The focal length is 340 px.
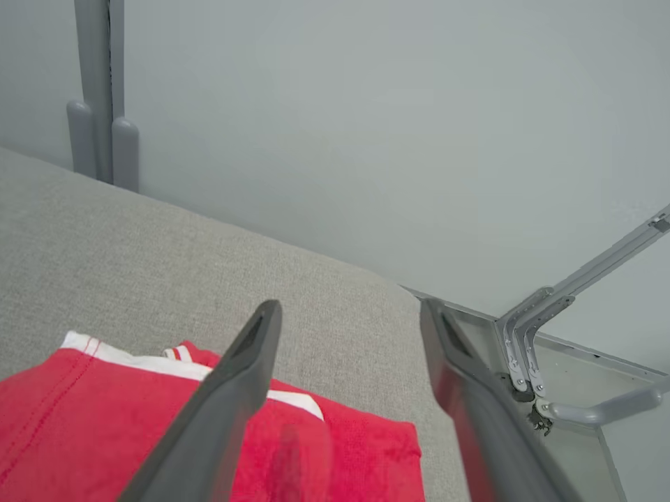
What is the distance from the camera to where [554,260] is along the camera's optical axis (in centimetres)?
75.6

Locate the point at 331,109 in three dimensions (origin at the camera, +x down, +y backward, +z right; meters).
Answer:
(-0.227, -0.571, -0.005)

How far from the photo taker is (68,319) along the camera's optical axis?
236 mm

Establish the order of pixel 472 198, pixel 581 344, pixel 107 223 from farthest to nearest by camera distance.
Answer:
pixel 581 344
pixel 472 198
pixel 107 223

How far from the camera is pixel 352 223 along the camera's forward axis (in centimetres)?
70.3

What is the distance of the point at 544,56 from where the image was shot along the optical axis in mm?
520

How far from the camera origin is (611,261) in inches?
29.26

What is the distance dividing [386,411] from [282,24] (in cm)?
51.8

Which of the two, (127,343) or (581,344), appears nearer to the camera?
(127,343)

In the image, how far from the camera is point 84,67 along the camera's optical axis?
0.54 m

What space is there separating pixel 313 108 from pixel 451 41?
8.82 inches

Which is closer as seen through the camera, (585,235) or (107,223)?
(107,223)

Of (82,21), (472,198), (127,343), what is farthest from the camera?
(472,198)

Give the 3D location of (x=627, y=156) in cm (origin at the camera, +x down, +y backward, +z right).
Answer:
(-17.1, -60.6, 52.5)

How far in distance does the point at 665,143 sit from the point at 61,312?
883mm

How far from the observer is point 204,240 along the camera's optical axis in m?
0.34

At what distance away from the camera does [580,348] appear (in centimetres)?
93.7

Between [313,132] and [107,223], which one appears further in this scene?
[313,132]

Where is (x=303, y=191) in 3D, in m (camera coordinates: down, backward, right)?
(-0.111, -0.660, -0.058)

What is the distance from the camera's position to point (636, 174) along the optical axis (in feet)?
2.06

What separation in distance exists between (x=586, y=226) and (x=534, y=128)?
270mm

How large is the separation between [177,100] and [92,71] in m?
0.13

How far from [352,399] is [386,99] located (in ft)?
1.55
